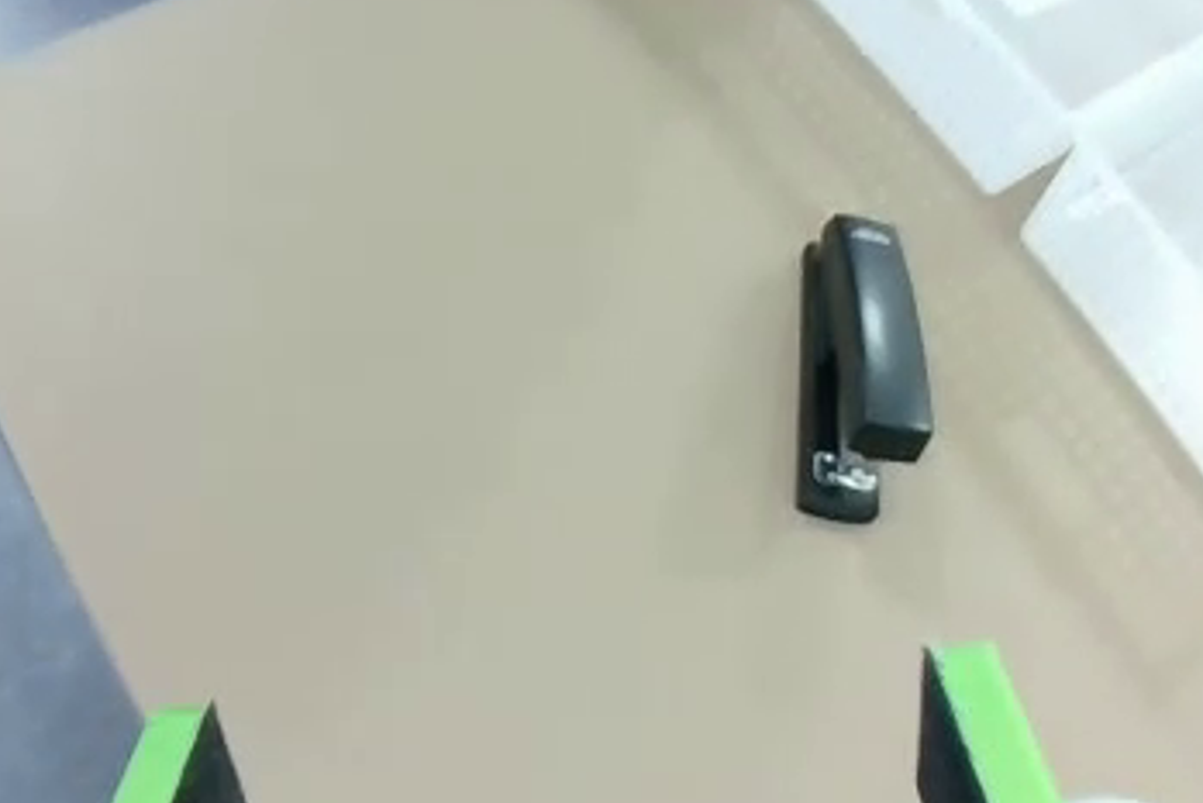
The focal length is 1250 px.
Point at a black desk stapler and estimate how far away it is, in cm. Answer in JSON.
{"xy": [863, 363], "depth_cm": 43.1}
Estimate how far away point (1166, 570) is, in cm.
47.1
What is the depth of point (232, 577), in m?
0.419
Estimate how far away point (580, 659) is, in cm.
42.2
